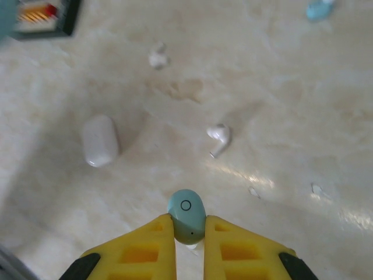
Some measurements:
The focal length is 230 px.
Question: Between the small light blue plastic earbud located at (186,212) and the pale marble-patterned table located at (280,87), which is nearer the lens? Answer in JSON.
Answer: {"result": "small light blue plastic earbud"}

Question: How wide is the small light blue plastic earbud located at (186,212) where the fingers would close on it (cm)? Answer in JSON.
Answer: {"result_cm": 1.3}

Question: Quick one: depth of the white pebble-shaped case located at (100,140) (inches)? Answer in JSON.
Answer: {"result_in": 10.4}

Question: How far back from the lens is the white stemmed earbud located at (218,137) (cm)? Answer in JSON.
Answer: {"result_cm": 22.1}

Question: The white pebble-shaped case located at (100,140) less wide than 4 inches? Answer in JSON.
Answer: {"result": true}

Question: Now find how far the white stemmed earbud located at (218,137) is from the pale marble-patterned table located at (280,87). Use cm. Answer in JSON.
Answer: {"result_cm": 7.4}

